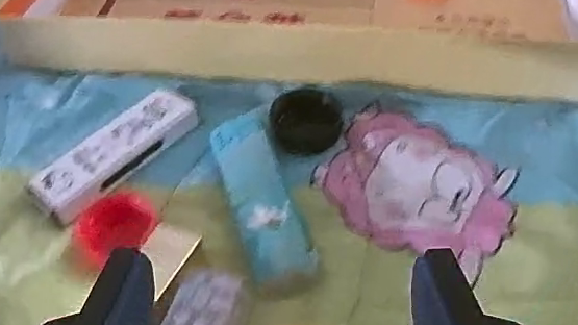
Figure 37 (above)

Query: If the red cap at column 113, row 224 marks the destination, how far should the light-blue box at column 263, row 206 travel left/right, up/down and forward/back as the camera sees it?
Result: 2.3 in to the left, then 0.4 in down, then 0.3 in forward.
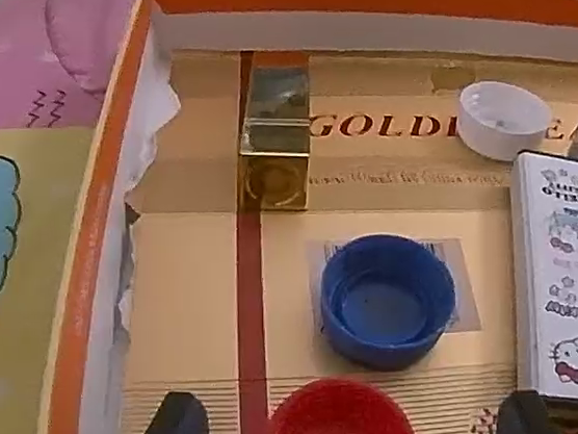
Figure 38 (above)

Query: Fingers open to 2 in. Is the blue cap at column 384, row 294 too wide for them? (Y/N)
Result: N.
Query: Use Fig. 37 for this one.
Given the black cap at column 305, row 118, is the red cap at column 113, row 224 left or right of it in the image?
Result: Left.
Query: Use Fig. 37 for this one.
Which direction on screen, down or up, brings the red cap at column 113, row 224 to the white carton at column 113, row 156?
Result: Up.
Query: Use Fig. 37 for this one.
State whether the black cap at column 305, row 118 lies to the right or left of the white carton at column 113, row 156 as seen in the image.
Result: Right.
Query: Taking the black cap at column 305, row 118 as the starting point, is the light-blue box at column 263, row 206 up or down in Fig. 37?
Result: Down.
